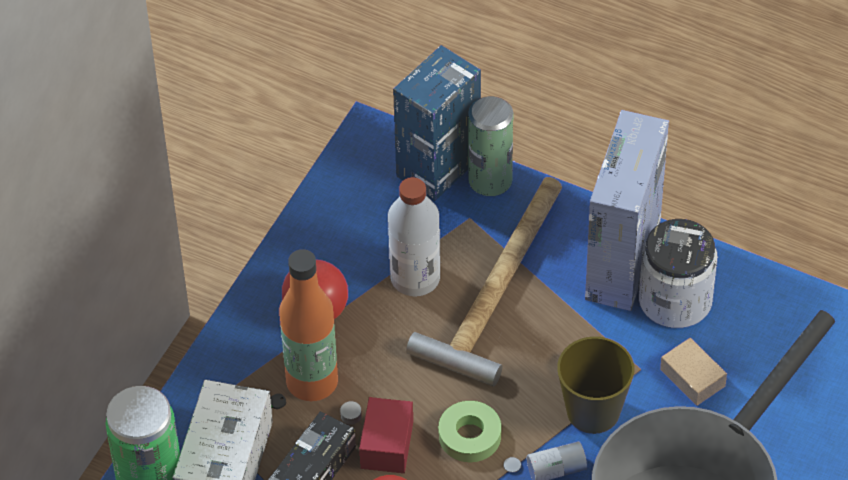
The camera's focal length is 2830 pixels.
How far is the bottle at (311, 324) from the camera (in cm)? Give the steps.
True size ~ 5.8 cm
Endpoints: (281, 327), (333, 322)
Size in pixels = sqrt((333 - 281)**2 + (327 - 322)**2) = 52 px
Depth = focal length * true size / size in pixels = 2830 * 5.8 / 52 = 315.7 cm
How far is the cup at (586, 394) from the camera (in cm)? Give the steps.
True size ~ 10.7 cm
Endpoints: (576, 427), (606, 338)
Size in pixels = sqrt((606 - 576)**2 + (427 - 338)**2) = 94 px
Depth = focal length * true size / size in pixels = 2830 * 10.7 / 94 = 322.1 cm
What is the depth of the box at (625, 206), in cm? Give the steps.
True size ~ 23.3 cm
Endpoints: (604, 304), (646, 116)
Size in pixels = sqrt((646 - 604)**2 + (304 - 116)**2) = 193 px
Depth = focal length * true size / size in pixels = 2830 * 23.3 / 193 = 341.7 cm
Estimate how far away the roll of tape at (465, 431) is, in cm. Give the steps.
True size ~ 6.9 cm
Endpoints: (439, 431), (500, 431)
Size in pixels = 500 - 439 = 61 px
Depth = focal length * true size / size in pixels = 2830 * 6.9 / 61 = 320.1 cm
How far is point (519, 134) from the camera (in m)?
4.336
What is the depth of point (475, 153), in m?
3.364
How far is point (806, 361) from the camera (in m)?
3.271
